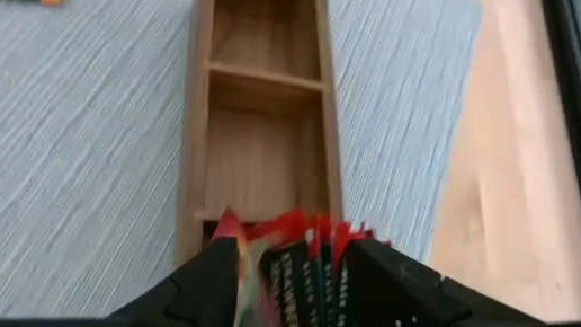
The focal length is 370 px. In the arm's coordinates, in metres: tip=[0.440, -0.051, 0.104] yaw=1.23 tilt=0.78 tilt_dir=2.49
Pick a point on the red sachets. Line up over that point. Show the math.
Red sachets: at (283, 231)
Spot straight below the gripper: (268, 257)
Offset right in the picture ~ 0.006 m
Offset up in the picture ~ 0.011 m
Picture right, in the arm's axes = (cos(yaw), sin(yaw)) = (cos(1.23), sin(1.23)) = (0.334, 0.942)
Picture up, in the arm's axes = (-sin(yaw), cos(yaw)) = (-0.942, 0.334)
Move = offset right * picture right + offset up * picture up = 0.006 * (0.334, 0.942) + 0.011 * (-0.942, 0.334) = (-0.008, 0.009) m
Goal = tip + move = (0.440, -0.051) + (-0.008, 0.009) = (0.432, -0.042) m
Distance to move = sqrt((-0.008)**2 + 0.009**2) = 0.012 m
Lined up before the move (within 0.02 m)? 0.012 < 0.02, so yes
